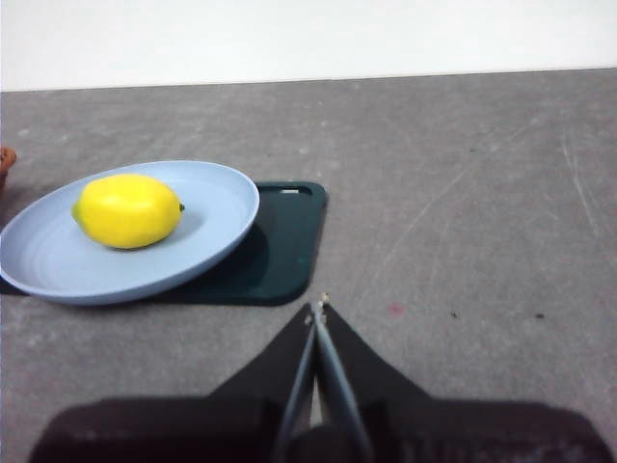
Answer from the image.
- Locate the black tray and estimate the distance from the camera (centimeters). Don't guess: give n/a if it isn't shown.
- (284, 242), 35 centimetres
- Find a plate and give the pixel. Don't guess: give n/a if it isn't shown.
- (217, 217)
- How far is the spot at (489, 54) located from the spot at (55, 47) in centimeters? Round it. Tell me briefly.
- About 71 centimetres.
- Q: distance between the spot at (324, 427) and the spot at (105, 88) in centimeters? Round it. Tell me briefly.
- Straight line: 82 centimetres.
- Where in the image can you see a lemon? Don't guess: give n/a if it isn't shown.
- (128, 208)
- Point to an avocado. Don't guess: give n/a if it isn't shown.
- n/a
